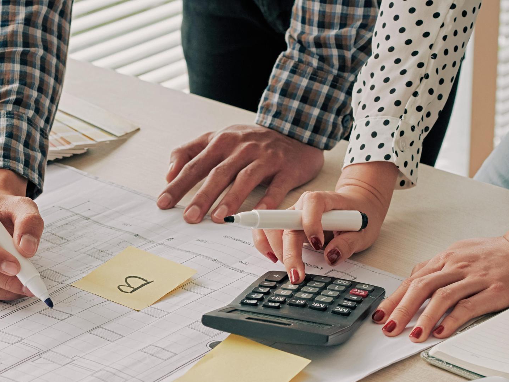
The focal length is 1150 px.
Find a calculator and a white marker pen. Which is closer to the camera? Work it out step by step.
Calculator: at (299, 310), depth: about 97.6 cm
White marker pen: at (296, 219), depth: about 108.5 cm
Compare the depths: 97.6 < 108.5
Closer: calculator
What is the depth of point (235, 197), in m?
1.22
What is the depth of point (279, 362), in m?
0.94
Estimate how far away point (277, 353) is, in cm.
95.0
